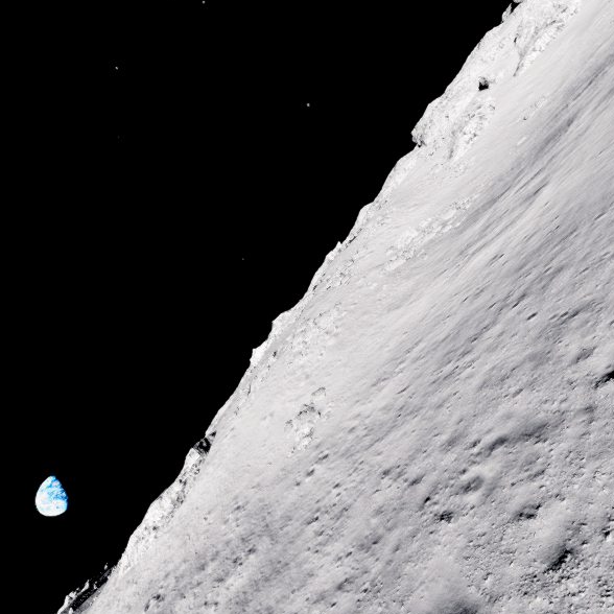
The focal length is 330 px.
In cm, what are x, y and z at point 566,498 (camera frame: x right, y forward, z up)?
(482, 613, -356)

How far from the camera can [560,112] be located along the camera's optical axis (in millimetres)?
28693

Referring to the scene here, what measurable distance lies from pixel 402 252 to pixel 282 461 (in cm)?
2202

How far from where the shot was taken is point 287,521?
1620cm

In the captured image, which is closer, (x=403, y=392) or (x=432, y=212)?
(x=403, y=392)

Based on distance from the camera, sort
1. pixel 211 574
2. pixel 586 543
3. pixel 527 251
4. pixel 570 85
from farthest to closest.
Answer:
pixel 570 85 → pixel 211 574 → pixel 527 251 → pixel 586 543

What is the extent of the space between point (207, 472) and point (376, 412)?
24.9m

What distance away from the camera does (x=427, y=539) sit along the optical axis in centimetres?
829

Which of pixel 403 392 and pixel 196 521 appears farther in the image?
pixel 196 521

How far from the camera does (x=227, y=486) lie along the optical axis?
26954mm

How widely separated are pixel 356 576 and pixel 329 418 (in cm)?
1181

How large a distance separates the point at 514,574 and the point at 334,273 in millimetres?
41110

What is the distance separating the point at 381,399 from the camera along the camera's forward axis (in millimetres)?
17456

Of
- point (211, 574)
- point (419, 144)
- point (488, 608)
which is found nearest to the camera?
point (488, 608)

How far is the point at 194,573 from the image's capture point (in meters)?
20.2

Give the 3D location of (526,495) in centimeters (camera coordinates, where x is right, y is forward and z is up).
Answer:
(456, 684, -390)

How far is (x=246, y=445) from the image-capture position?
29.6 metres

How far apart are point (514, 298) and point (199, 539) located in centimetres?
2548

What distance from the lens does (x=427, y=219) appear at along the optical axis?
1380 inches

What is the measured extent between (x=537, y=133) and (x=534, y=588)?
3631 cm

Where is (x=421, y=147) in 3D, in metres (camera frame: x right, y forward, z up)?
(22.27, 65.02, 30.89)

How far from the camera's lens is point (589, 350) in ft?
26.8

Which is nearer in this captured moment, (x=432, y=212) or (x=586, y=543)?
(x=586, y=543)
